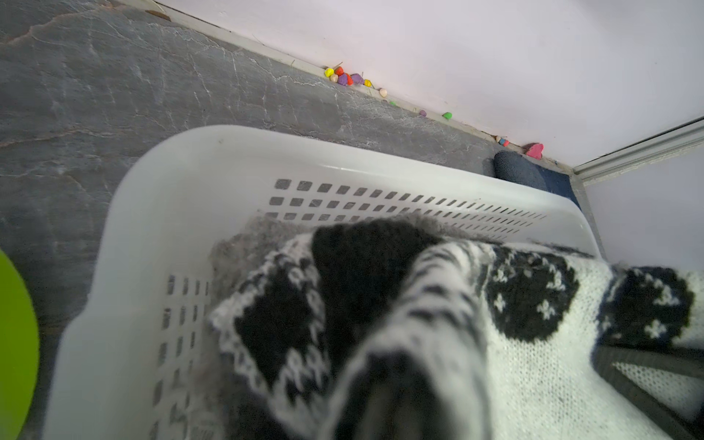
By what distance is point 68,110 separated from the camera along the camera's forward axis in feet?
0.509

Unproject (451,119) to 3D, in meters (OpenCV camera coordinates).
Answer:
(0.154, -0.144, 0.390)

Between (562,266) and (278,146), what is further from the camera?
(562,266)

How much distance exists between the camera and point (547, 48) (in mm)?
293

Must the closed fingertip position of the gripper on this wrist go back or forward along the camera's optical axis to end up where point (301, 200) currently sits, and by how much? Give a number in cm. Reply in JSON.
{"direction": "forward", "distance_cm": 3.8}

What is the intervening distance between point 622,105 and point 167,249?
61.0 cm

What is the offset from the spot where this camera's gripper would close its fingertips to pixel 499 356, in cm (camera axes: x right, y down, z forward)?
(8.2, 2.3, 4.4)

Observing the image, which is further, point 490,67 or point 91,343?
point 490,67

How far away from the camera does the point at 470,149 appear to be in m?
0.365

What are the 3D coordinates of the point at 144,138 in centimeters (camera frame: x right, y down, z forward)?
(-14.5, -5.1, 17.1)

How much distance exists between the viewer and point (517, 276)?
0.140 m

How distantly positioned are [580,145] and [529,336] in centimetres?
54.2

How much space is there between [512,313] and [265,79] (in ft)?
0.845

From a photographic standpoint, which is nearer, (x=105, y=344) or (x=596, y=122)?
(x=105, y=344)

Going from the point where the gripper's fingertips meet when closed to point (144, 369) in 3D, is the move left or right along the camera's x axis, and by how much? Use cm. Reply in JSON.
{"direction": "left", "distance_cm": 5.9}

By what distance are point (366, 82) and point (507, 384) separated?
1.024ft

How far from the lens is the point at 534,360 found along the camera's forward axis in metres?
0.147

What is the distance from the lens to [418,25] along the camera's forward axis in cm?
25.7

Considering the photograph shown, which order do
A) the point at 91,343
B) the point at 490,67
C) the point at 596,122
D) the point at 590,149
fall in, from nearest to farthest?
the point at 91,343, the point at 490,67, the point at 596,122, the point at 590,149

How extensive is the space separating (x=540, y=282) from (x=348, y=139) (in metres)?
0.197

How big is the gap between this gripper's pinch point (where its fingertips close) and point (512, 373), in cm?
10.8

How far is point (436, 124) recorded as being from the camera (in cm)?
33.9

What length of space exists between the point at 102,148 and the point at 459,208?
242 mm

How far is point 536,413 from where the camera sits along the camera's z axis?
0.466 feet

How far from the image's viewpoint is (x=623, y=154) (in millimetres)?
525

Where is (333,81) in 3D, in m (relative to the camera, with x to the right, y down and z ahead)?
(-0.022, -0.137, 0.267)

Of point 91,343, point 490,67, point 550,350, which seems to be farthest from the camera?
point 490,67
